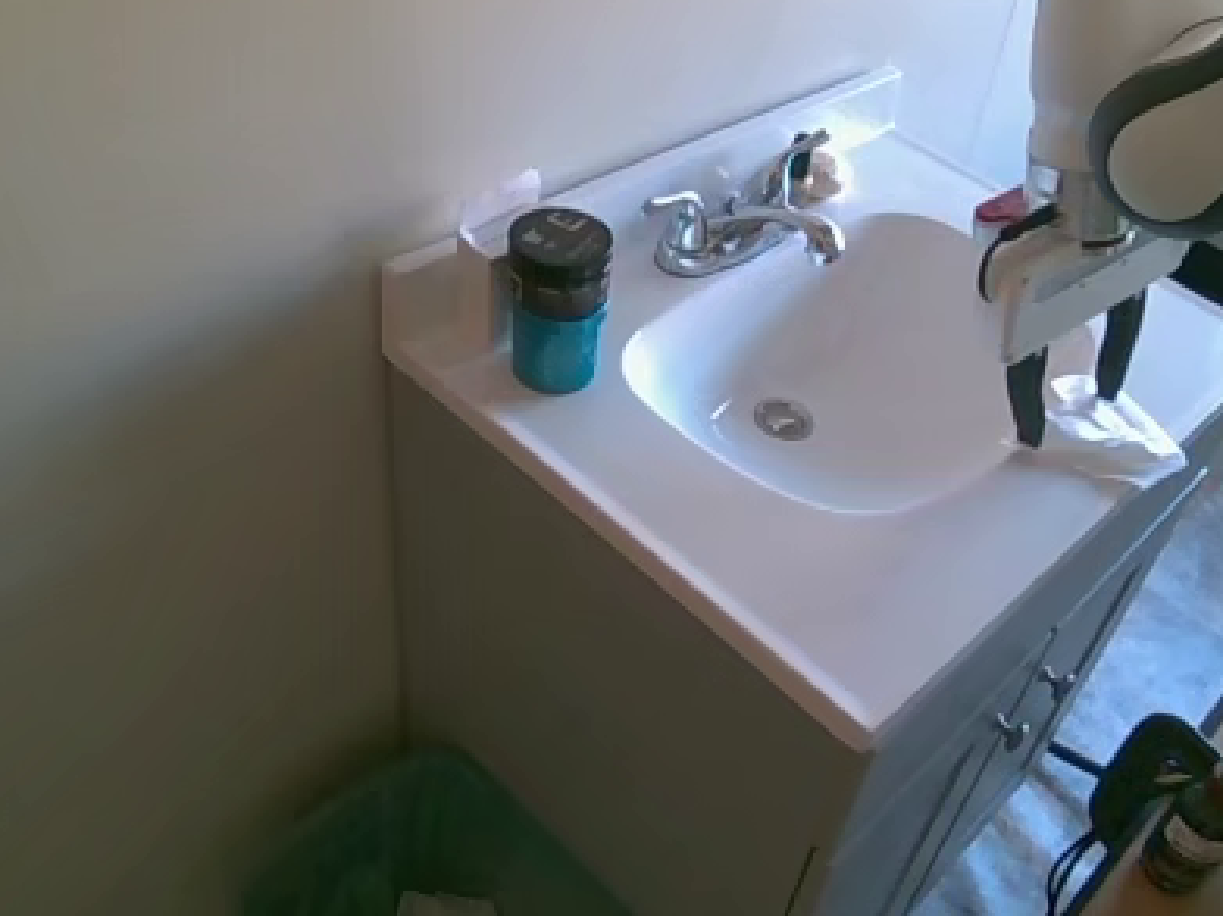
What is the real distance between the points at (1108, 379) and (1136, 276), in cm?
9.9
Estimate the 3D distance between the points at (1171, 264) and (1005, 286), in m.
0.17
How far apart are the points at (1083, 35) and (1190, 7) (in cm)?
6.0
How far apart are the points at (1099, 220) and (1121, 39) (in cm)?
11.7
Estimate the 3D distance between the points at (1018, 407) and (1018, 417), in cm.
1.0
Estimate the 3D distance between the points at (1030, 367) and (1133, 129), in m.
0.23
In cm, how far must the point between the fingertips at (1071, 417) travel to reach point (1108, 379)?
4.3
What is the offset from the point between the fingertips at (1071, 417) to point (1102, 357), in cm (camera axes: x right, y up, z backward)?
2.5, 4.5, -0.2
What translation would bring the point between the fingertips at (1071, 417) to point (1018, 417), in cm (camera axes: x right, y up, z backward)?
-4.8, -0.1, 2.9
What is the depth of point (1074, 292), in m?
0.85
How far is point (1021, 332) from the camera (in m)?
0.83
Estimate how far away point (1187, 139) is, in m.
0.65
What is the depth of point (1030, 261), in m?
0.81
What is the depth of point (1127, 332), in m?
0.92
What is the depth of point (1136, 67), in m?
0.74
